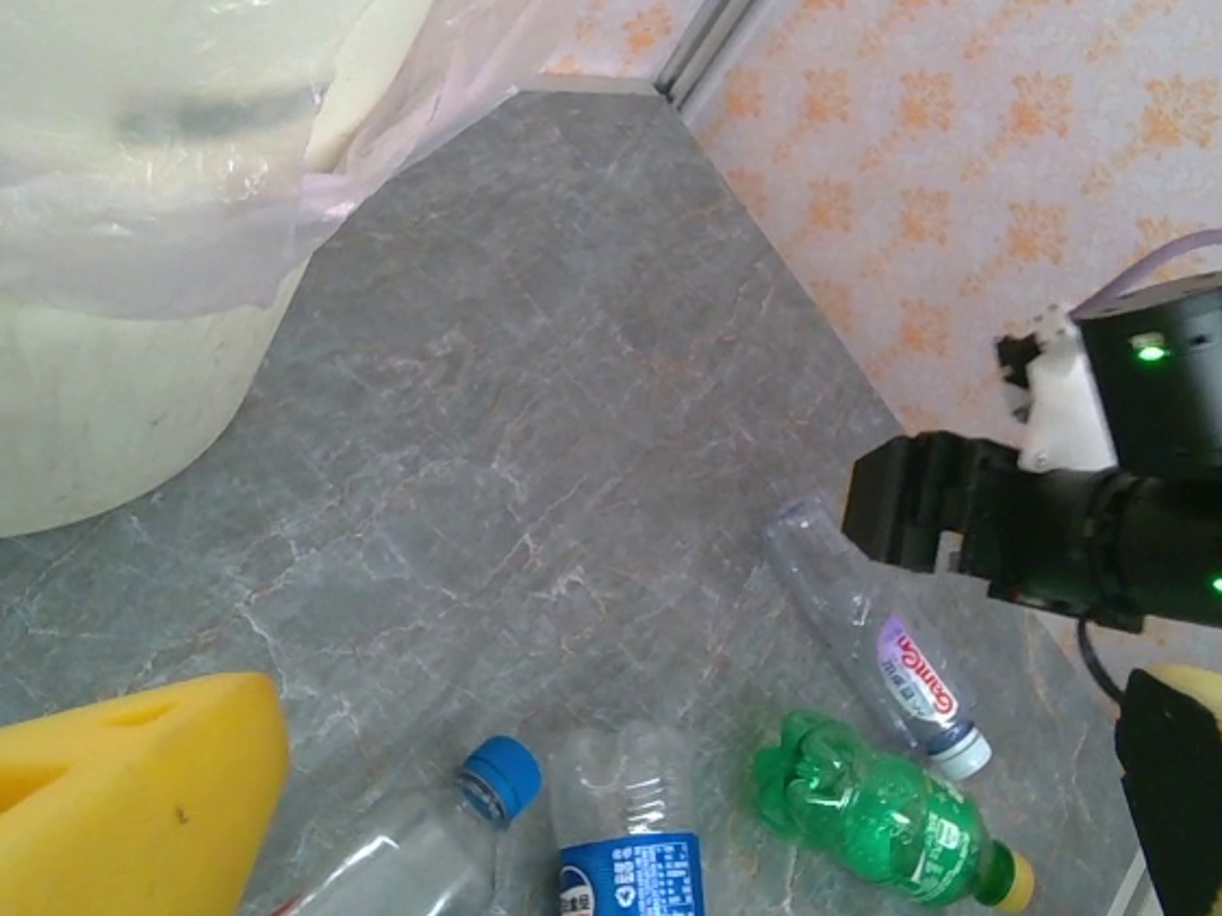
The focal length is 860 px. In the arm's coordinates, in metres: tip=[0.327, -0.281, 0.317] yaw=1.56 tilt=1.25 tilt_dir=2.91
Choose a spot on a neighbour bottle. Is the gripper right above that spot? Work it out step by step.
Neighbour bottle: pixel (619, 786)
Going straight down, the gripper lands: below the picture
Error right in the picture: about 0.124 m
Error up in the picture: about 0.078 m
Picture right, in the arm's axes = (cos(yaw), sin(yaw)) = (cos(1.56), sin(1.56)) = (0.011, 1.000)
Picture up, in the arm's axes = (-sin(yaw), cos(yaw)) = (-1.000, 0.011)
Move = error right * picture right + error up * picture up = 0.124 * (0.011, 1.000) + 0.078 * (-1.000, 0.011) = (-0.077, 0.125) m
New position = tip + move = (0.327, -0.281) + (-0.077, 0.125) = (0.250, -0.156) m
Distance to move = sqrt((-0.077)^2 + 0.125^2) = 0.147 m
Lined up (within 0.02 m)? 0.147 >= 0.02, so no
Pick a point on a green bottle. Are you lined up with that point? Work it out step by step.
Green bottle: pixel (851, 802)
Going straight down, the gripper lands: below the picture
Error right in the picture: about 0.245 m
Error up in the picture: about 0.091 m
Picture right, in the arm's axes = (cos(yaw), sin(yaw)) = (cos(1.56), sin(1.56)) = (0.011, 1.000)
Picture up, in the arm's axes = (-sin(yaw), cos(yaw)) = (-1.000, 0.011)
Move = error right * picture right + error up * picture up = 0.245 * (0.011, 1.000) + 0.091 * (-1.000, 0.011) = (-0.088, 0.246) m
New position = tip + move = (0.327, -0.281) + (-0.088, 0.246) = (0.239, -0.035) m
Distance to move = sqrt((-0.088)^2 + 0.246^2) = 0.261 m
Lined up (within 0.02 m)? 0.261 >= 0.02, so no
